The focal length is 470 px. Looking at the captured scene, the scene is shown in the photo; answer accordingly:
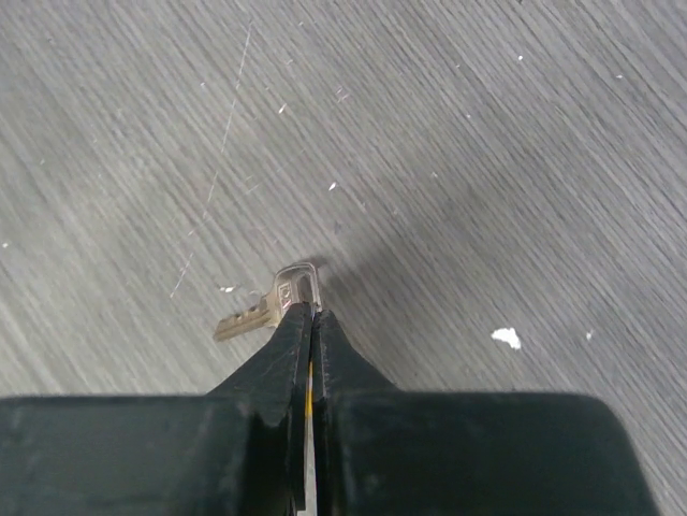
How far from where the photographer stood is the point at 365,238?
17.1cm

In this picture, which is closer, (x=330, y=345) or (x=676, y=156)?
(x=330, y=345)

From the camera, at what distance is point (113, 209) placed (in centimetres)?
18.1

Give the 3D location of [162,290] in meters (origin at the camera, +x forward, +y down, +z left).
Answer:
(0.180, 0.013, 0.072)

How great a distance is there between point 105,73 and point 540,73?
0.16m

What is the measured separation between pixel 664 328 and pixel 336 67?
14.6 centimetres

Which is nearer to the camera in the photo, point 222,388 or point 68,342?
point 222,388

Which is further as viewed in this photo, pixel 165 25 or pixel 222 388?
pixel 165 25

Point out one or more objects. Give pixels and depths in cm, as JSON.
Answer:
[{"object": "yellow-headed key", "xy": [267, 307], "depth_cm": 17.5}]

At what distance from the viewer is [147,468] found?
3.1 cm

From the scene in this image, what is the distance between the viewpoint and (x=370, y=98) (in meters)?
0.17

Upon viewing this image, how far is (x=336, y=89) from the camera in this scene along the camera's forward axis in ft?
0.56

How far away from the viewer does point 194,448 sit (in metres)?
0.03

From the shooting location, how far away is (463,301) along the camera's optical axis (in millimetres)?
168

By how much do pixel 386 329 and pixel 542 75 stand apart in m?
0.10

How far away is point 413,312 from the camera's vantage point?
0.559ft

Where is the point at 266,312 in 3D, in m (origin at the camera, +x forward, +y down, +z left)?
(0.175, 0.021, 0.029)

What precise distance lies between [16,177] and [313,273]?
0.13 m
